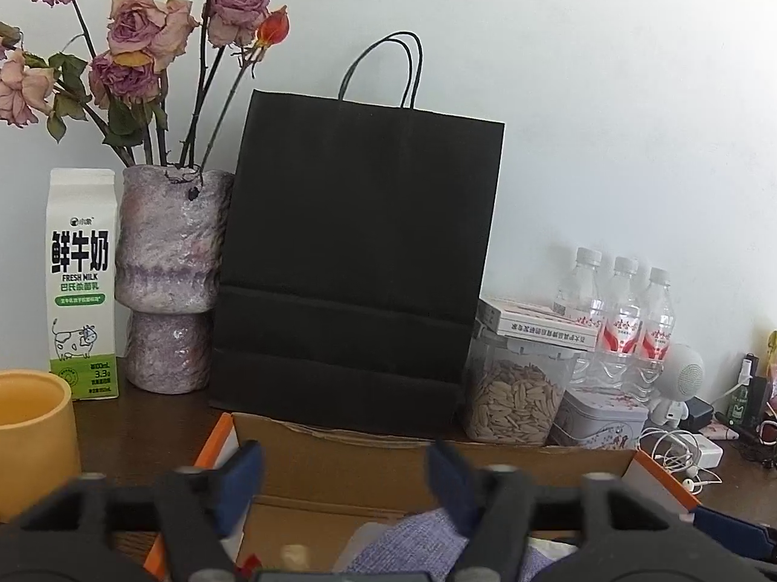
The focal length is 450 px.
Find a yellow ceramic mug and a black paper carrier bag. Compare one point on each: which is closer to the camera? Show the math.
Yellow ceramic mug: at (13, 448), depth: about 21.1 cm
Black paper carrier bag: at (354, 260), depth: about 42.4 cm
Compare the depths: 21.1 < 42.4
Closer to the camera: yellow ceramic mug
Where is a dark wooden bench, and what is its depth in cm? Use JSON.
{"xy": [148, 417], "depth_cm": 40.7}
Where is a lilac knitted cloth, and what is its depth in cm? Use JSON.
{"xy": [409, 545], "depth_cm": 15.6}
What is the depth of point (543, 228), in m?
0.52
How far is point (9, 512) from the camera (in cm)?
21.7
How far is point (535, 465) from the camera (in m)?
0.31
